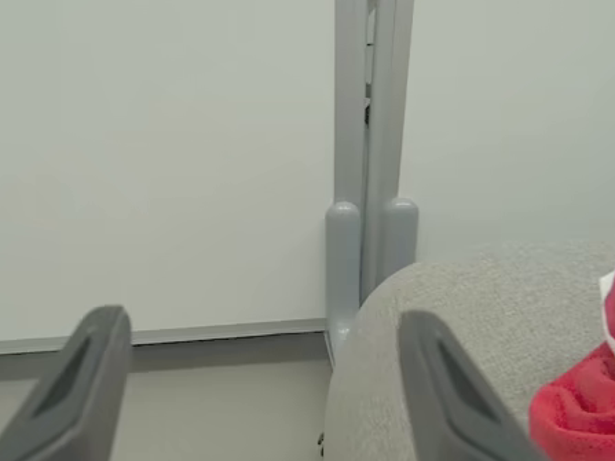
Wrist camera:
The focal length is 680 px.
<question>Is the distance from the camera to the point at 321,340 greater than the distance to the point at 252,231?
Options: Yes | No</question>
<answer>Yes</answer>
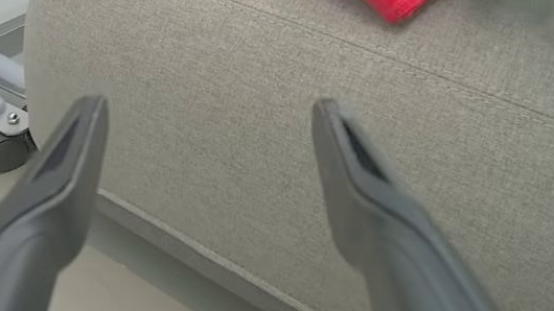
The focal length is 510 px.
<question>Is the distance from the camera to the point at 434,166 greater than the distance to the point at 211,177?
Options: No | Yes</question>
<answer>No</answer>
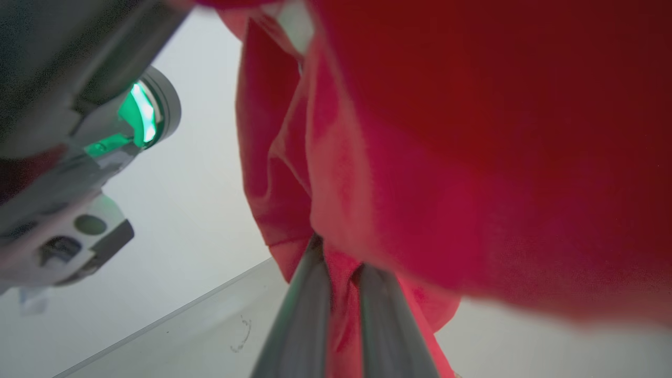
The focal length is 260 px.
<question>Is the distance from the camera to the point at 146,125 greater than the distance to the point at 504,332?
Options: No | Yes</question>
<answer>No</answer>
